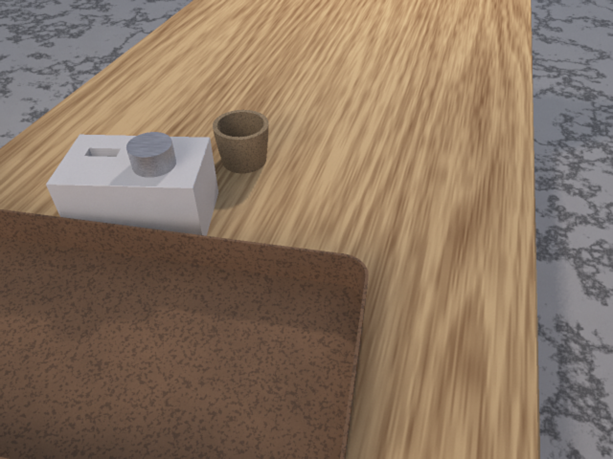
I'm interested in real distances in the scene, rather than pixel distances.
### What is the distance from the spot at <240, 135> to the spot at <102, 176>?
18.2cm

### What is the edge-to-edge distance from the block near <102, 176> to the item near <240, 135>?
3.2cm

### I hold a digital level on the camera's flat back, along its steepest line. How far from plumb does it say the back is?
43 degrees

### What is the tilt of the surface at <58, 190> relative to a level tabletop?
90 degrees

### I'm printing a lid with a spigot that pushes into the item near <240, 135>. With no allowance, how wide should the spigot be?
5.0cm

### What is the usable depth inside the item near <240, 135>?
4.3cm

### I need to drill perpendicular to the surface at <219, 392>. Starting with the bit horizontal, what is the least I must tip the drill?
90 degrees

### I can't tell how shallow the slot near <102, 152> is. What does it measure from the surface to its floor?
0.9cm

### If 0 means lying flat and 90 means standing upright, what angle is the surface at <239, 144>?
87 degrees

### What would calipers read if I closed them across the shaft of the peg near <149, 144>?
3.9cm

